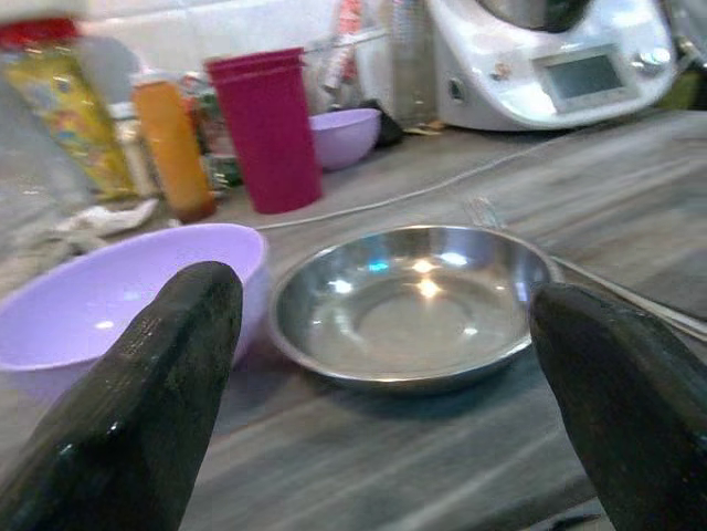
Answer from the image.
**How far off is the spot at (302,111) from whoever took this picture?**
About 46.5 cm

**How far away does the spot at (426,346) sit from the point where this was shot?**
About 23.9 cm

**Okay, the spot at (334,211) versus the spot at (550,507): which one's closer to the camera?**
The spot at (550,507)

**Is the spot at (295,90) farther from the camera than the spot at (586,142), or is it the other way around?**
The spot at (586,142)

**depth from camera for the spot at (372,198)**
About 48.0 cm

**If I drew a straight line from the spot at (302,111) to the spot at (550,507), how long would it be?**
About 41.4 cm

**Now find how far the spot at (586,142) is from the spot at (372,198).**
About 27.8 cm

